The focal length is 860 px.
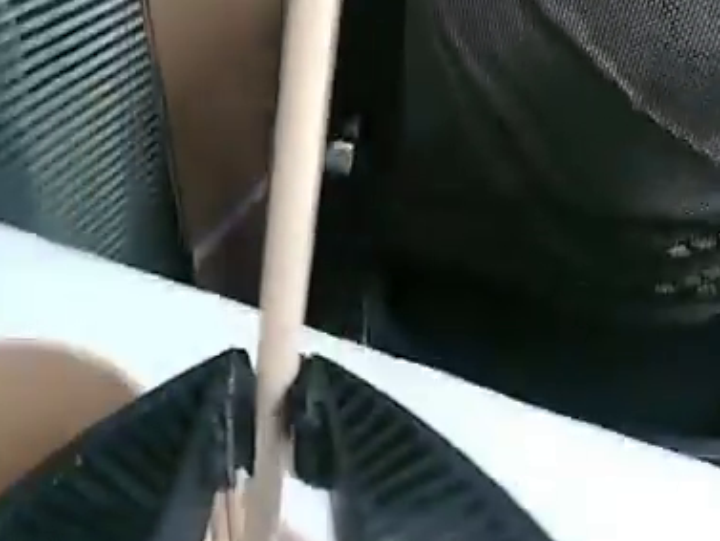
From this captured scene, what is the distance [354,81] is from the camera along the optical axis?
70.1 centimetres

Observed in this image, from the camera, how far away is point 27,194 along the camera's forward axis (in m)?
0.988

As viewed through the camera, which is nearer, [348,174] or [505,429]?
[505,429]

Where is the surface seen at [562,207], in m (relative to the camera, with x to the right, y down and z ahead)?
(0.162, -0.051, 0.705)

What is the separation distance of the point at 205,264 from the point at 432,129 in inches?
23.46

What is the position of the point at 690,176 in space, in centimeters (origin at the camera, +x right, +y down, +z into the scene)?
(24.6, -7.0, 66.2)

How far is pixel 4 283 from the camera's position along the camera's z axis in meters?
0.493

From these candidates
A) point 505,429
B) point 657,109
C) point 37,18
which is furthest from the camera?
point 37,18

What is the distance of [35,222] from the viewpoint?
3.337ft

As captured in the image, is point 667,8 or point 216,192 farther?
point 216,192

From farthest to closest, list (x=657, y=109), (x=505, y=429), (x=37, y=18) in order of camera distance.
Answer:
(x=37, y=18) > (x=657, y=109) > (x=505, y=429)

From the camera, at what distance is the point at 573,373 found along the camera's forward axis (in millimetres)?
767

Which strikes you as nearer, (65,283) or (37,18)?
(65,283)

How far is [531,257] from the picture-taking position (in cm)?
73.4

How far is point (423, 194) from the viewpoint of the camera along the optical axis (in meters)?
0.737

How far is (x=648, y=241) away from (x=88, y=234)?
0.706 meters

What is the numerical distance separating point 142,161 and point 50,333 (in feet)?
2.356

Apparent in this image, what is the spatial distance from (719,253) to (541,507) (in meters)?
0.372

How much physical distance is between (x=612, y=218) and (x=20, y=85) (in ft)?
2.139

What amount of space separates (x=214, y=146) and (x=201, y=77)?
0.103m

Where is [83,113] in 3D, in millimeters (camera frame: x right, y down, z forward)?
(-340, -192, 1033)

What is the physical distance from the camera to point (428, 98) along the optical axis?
687 millimetres

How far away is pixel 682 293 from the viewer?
716 mm
